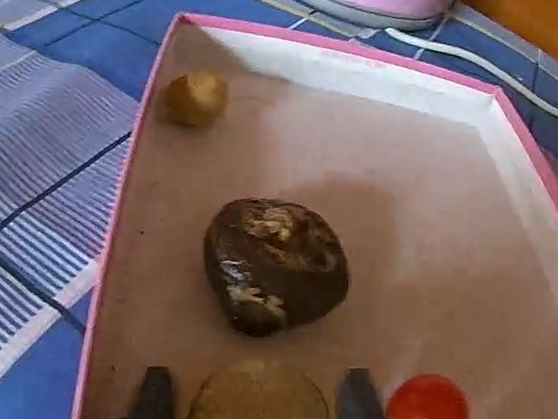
Operator: Looking through the camera, how would the red tomato at (428, 403) have to move, left/right, up/down and forward/back, to end up at the dark brown fruit at (274, 263)?
Robot: left: 43 mm; up: 39 mm; forward: 19 mm
Operator: Quick one: the dark brown fruit at (274, 263) narrower than 18 mm? True or false?
Robot: false
